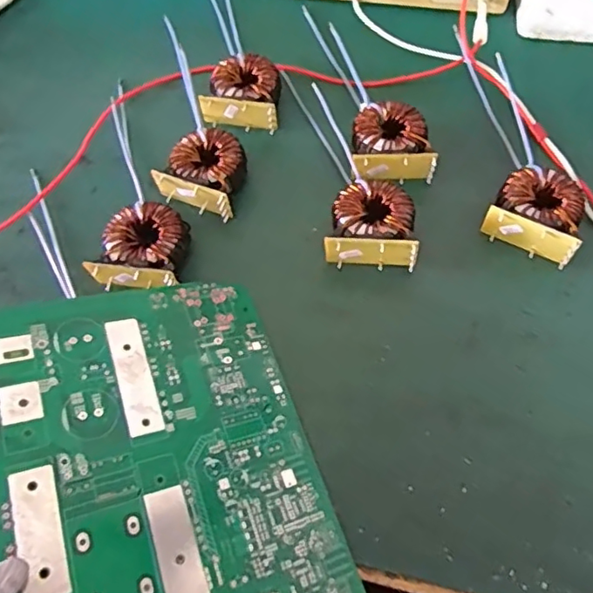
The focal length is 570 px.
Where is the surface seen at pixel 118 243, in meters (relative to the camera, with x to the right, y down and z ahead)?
(-0.151, -0.046, 0.479)

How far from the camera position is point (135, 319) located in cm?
44.0

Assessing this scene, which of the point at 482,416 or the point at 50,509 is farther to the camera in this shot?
the point at 482,416

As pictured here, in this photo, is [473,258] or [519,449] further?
[473,258]

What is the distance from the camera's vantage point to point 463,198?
529 mm

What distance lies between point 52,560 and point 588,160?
0.543m

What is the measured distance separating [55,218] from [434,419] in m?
0.379

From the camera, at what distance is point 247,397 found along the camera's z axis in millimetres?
438

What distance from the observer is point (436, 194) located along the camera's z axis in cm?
53.1

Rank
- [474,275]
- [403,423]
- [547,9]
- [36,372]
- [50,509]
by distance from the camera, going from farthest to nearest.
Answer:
1. [547,9]
2. [474,275]
3. [403,423]
4. [36,372]
5. [50,509]

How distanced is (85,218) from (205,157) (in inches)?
5.10

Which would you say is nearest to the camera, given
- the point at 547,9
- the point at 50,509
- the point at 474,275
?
the point at 50,509

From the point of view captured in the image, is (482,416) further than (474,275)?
No

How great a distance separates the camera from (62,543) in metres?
0.345

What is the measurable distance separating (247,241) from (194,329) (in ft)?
0.347

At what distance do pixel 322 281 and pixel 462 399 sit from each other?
15.0 centimetres

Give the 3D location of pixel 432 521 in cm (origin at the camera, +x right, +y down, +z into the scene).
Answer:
(9.6, 15.6, 41.1)

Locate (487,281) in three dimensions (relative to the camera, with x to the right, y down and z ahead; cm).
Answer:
(16.4, -1.4, 48.7)

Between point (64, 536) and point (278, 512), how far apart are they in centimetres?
13.6

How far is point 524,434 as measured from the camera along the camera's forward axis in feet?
1.419

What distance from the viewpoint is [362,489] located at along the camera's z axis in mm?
421

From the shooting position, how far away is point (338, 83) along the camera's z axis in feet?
1.964

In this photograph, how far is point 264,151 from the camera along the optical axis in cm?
56.7
